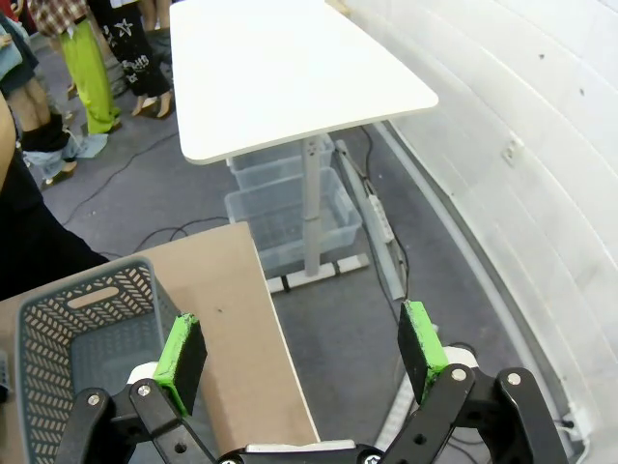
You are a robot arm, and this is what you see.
### The surface at (576, 205): how much farther than the surface at (424, 372), in centimeters?
78.1 centimetres.

### The surface at (385, 156): how much farther than the white painted brick wall at (502, 127), in centimeters?
76.4 centimetres.

### The surface at (126, 221): how much farther than the surface at (260, 56), in centimeters?
84.9 centimetres.

### How far does the surface at (260, 56) sit from the white painted brick wall at (502, 127), in centimeters?
88.6 centimetres.

### How far is the surface at (182, 16) from where the picture was taken, in centimeters?
110.7 centimetres.

### Let me know the depth of the surface at (190, 16). Measure in centimeters.
109.8 centimetres.

### Measure how far the surface at (126, 221) and the surface at (576, 205) are from each other. Measure in centimeters.
200.0 centimetres.

### Calculate the distance from the surface at (190, 16) to the surface at (385, 156). Measure in centimeters.
123.3 centimetres.

